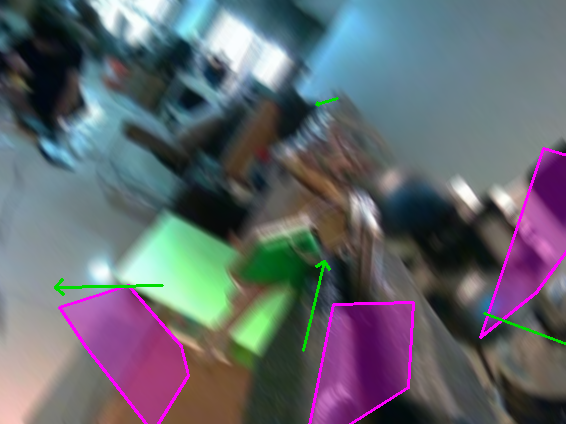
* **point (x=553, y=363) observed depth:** 26.5 centimetres
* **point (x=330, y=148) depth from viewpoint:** 121.3 centimetres
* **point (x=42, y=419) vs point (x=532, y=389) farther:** point (x=42, y=419)
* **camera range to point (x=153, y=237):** 92.1 centimetres
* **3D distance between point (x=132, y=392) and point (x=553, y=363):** 79.0 centimetres
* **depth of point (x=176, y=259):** 90.3 centimetres
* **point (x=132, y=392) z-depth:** 83.5 centimetres
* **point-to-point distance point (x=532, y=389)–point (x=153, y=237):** 78.9 centimetres
